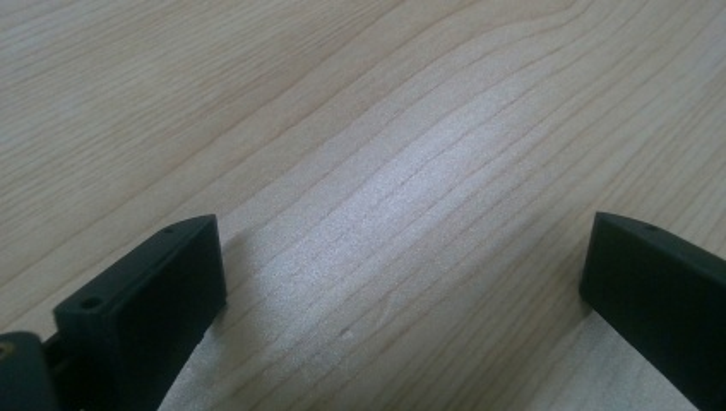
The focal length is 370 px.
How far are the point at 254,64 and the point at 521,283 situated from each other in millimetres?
103

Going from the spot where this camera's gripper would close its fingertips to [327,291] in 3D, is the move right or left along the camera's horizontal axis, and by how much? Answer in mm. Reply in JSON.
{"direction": "left", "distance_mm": 19}

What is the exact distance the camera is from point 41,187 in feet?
0.346

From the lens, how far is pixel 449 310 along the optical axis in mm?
95

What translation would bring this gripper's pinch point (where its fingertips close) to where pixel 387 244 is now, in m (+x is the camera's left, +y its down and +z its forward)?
(0.003, 0.003, -0.013)

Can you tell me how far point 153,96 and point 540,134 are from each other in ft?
0.390

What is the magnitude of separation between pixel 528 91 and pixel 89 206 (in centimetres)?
13.4

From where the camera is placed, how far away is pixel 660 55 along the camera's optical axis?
11.9cm

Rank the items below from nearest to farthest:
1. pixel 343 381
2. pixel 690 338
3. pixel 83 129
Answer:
pixel 690 338 → pixel 343 381 → pixel 83 129

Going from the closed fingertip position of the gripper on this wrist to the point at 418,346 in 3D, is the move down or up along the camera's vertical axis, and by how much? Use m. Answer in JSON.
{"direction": "down", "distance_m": 0.028}

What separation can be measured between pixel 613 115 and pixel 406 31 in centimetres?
7.0

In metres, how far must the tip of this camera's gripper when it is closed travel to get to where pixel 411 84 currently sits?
0.046

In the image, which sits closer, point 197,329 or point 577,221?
point 197,329

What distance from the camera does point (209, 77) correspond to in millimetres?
117

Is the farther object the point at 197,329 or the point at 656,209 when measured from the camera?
the point at 656,209

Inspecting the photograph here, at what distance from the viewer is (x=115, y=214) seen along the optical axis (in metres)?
0.103

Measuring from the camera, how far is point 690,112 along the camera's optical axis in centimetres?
11.3

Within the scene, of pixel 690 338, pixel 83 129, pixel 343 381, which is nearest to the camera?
pixel 690 338

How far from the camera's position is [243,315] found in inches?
3.74

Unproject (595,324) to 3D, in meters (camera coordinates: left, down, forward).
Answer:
(-0.059, 0.030, 0.094)

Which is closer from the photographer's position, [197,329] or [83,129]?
[197,329]

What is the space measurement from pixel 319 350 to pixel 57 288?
0.071 meters

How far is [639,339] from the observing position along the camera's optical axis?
7.2 cm

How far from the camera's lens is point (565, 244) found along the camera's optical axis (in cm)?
10.0

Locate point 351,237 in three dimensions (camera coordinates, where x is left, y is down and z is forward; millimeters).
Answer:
(3, 9, 101)

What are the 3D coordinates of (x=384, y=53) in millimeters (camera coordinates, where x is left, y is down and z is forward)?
(-7, -49, 119)
